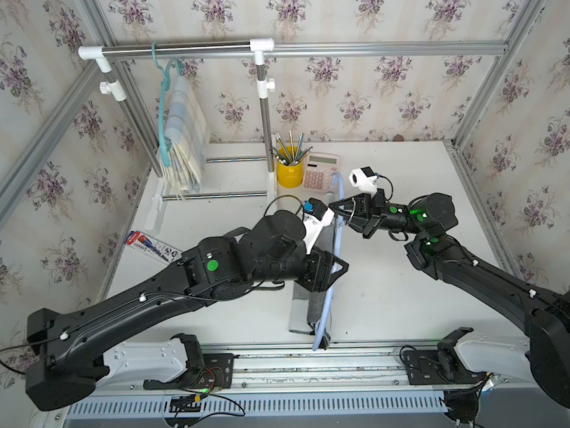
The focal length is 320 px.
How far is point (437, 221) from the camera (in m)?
0.559
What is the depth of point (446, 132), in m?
1.263
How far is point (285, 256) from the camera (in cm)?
46.3
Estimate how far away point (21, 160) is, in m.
0.649
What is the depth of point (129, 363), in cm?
51.2
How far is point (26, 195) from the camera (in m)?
0.687
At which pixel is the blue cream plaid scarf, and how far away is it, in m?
(187, 138), 0.849 m
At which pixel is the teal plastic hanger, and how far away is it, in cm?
(167, 143), 77.5 cm
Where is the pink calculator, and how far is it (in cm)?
(318, 168), 112.5 cm
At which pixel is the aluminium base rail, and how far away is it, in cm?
(319, 379), 73.6 cm
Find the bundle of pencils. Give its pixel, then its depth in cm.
(290, 153), 107.0 cm
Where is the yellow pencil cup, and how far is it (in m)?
(288, 176), 1.035 m
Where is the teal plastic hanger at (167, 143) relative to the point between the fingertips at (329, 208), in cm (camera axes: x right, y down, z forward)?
-38.0, -14.3, 13.6
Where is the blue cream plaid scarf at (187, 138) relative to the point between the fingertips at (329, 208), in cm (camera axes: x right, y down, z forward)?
-35.5, -16.1, 21.0
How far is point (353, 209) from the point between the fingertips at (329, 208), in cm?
6.3
